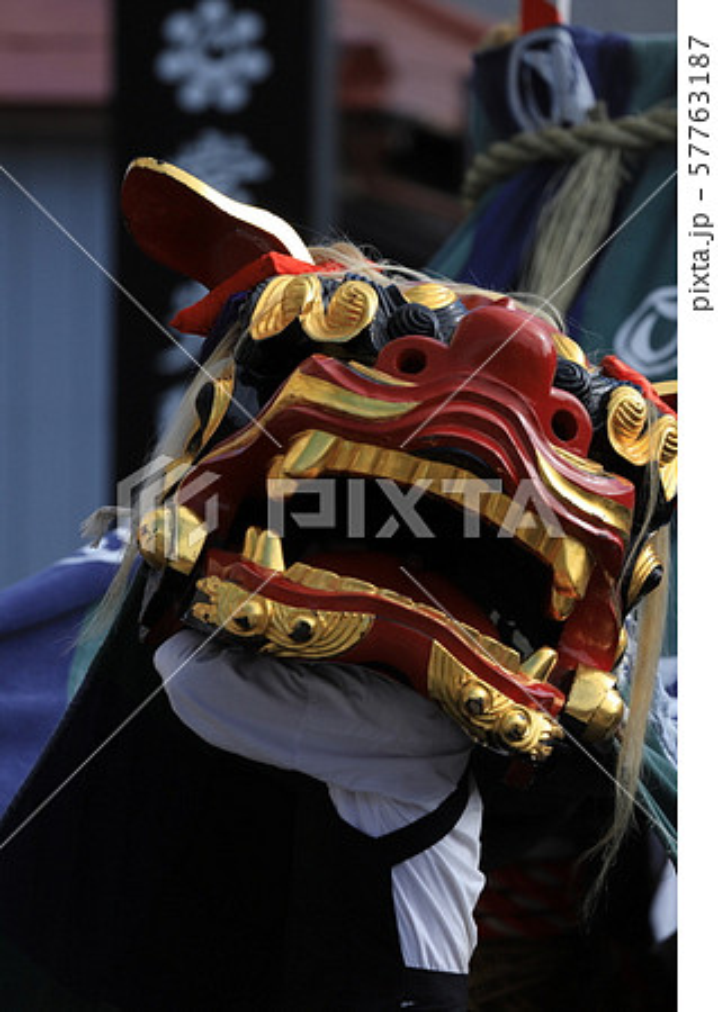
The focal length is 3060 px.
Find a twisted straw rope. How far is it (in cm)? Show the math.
Pixel: (568, 145)
Opposite edges: (467, 172), (676, 118)
Size in the image = √((676 - 467)² + (172 - 118)²) = 216 px
Actual size ≈ 27.0 cm
Depth = focal length × actual size / size in the image = 3060 × 27.0 / 216 = 382.5 cm
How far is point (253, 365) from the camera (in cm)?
276.7
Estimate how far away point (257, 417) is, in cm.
274.7
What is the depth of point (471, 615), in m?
2.761
